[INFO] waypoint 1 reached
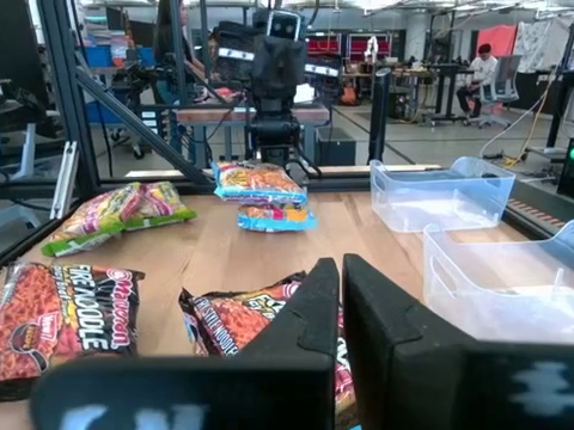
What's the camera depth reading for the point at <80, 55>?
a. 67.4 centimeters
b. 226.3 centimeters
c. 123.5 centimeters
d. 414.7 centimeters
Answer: a. 67.4 centimeters
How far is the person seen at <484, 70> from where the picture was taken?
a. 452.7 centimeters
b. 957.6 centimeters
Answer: a. 452.7 centimeters
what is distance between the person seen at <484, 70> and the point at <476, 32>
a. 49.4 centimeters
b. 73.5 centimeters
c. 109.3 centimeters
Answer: a. 49.4 centimeters
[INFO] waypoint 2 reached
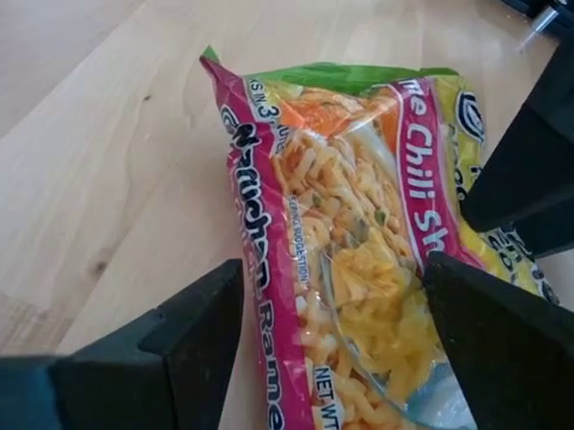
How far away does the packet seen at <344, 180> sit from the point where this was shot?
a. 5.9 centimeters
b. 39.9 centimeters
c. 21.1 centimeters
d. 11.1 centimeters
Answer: d. 11.1 centimeters
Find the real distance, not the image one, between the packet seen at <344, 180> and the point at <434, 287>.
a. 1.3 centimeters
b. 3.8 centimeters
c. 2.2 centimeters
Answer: b. 3.8 centimeters
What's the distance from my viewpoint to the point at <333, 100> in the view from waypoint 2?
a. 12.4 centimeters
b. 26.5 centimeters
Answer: a. 12.4 centimeters
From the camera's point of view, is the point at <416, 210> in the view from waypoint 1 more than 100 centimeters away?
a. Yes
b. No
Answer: b. No
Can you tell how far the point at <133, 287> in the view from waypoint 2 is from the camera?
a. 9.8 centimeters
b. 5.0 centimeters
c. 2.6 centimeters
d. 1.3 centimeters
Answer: a. 9.8 centimeters
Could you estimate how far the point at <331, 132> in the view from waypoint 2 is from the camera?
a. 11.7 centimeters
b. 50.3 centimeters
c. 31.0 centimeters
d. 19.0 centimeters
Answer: a. 11.7 centimeters
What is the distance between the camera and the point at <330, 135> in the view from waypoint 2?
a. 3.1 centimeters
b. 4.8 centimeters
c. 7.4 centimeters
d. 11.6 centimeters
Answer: d. 11.6 centimeters
